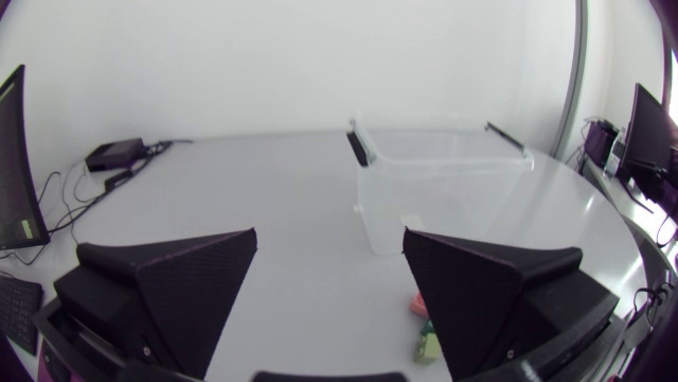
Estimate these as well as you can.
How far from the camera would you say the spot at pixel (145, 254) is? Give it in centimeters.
The depth at the spot at pixel (145, 254) is 4.7 cm.
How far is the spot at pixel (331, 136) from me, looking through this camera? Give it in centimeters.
From where the picture was taken, the spot at pixel (331, 136) is about 75.0 cm away.
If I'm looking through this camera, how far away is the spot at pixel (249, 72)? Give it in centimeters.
The spot at pixel (249, 72) sits 64.2 cm from the camera.
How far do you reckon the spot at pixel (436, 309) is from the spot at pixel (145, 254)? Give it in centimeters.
As the crow flies, the spot at pixel (436, 309) to the spot at pixel (145, 254) is 9.4 cm.
